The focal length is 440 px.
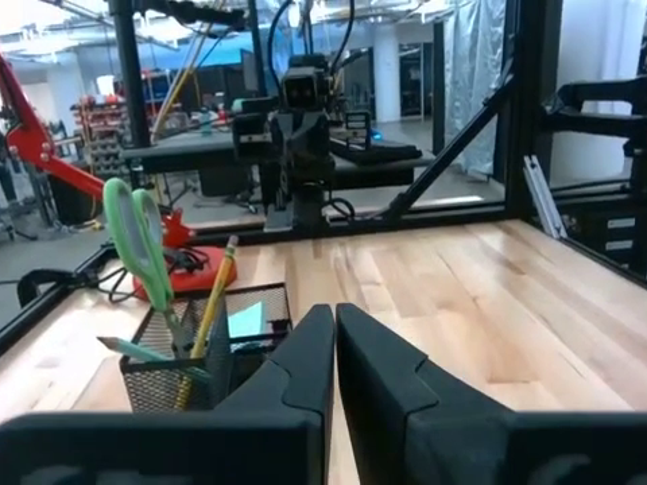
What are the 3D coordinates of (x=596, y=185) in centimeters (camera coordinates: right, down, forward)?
(49.9, -10.5, 83.2)

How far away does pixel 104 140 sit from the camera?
342.4 cm

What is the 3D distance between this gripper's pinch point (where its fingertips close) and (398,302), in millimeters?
415

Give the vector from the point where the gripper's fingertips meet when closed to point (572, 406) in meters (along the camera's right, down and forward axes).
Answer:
(0.190, 0.107, 0.239)

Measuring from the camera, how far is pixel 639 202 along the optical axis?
0.777 m

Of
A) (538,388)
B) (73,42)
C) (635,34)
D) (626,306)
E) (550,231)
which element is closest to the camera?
(538,388)

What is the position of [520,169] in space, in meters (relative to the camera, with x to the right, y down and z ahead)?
(0.330, -0.123, 0.757)

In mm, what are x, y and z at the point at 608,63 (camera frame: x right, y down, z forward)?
(1768, -1111, 2831)

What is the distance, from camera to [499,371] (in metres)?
0.391

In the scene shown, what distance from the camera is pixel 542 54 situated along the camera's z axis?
701mm

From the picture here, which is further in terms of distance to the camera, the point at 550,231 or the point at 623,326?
the point at 550,231

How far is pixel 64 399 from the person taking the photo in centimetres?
38.2

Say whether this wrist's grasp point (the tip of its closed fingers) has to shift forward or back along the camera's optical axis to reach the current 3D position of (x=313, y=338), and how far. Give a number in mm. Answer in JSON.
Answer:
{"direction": "back", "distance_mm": 26}

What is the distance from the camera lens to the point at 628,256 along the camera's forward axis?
0.811 metres

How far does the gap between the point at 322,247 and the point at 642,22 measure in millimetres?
3104

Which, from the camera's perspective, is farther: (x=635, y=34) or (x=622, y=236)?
(x=635, y=34)

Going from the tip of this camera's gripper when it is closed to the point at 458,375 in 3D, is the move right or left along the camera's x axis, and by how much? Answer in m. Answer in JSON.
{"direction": "right", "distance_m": 0.114}

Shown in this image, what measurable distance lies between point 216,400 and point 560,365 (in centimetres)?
29.9

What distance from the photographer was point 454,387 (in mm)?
66

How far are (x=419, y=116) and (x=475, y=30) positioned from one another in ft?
2.890

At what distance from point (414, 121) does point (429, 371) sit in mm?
4467

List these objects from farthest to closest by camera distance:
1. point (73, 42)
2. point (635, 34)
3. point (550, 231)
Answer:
point (73, 42) > point (635, 34) > point (550, 231)

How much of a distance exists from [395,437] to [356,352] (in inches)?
0.83

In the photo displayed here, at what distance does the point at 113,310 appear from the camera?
1.751ft

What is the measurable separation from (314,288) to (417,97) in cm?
403.0

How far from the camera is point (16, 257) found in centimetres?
288.0
